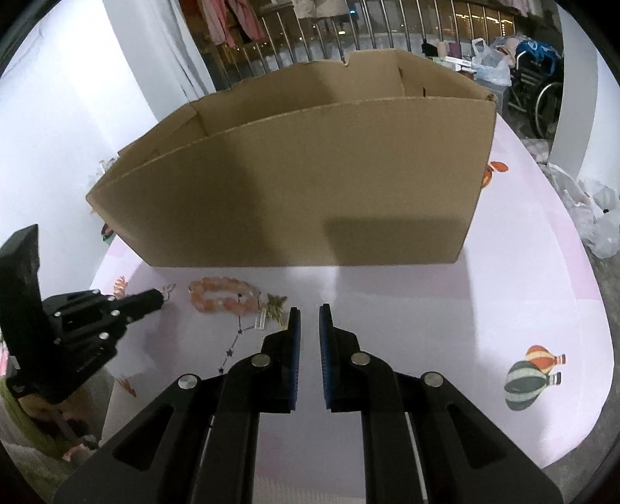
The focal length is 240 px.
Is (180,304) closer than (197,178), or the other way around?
(197,178)

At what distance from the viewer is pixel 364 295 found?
0.154 meters

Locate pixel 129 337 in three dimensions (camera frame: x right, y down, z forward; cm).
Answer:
(-18.0, 8.2, 18.2)

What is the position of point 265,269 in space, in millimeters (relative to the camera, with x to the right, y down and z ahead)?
(-33, 10, 188)

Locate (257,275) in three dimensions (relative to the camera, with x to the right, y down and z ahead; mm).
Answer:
(-39, 15, 186)

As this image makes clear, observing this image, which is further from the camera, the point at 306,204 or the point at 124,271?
the point at 124,271

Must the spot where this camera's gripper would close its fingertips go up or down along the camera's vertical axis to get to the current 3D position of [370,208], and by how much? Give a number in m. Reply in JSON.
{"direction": "up", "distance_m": 0.061}

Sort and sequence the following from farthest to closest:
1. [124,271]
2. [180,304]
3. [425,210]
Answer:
1. [124,271]
2. [180,304]
3. [425,210]

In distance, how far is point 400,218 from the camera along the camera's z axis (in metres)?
0.121

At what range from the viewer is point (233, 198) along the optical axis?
12.5cm

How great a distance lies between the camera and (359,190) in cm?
10.9

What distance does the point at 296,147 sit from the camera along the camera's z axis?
9.4 cm

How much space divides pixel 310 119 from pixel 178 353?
0.186m

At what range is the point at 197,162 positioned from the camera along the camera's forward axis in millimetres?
105

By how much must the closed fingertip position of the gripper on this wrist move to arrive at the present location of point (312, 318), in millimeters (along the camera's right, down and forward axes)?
(2, 4, 24)

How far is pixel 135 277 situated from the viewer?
0.234 meters

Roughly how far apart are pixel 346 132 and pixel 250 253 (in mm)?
116

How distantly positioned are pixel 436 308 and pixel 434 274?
25mm

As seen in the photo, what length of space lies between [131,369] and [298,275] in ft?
0.611

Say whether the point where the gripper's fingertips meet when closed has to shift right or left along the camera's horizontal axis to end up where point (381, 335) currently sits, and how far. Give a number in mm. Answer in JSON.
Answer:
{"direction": "right", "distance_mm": 44}

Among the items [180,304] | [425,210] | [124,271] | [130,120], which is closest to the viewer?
[425,210]

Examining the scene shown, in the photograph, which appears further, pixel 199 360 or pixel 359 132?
pixel 199 360

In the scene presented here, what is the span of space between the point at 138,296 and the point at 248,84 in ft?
0.909

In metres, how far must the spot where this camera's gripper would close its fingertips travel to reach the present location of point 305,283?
0.045

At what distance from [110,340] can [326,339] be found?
0.492 feet

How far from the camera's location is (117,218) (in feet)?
0.516

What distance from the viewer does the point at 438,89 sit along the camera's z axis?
11.2cm
